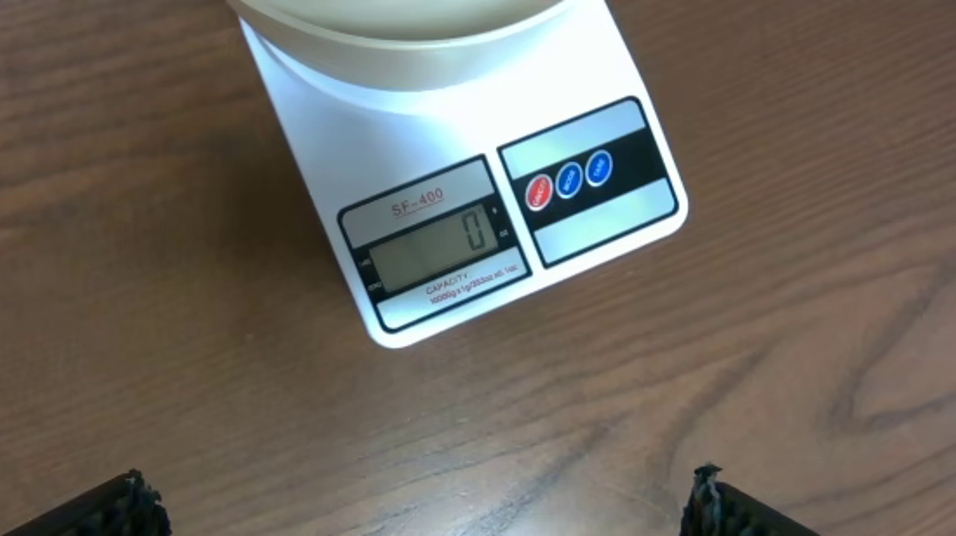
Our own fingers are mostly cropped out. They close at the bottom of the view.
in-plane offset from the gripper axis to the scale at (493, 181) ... right: 2.9 centimeters / up: 1.8 centimeters
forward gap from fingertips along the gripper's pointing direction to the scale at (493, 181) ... 16.7 centimeters
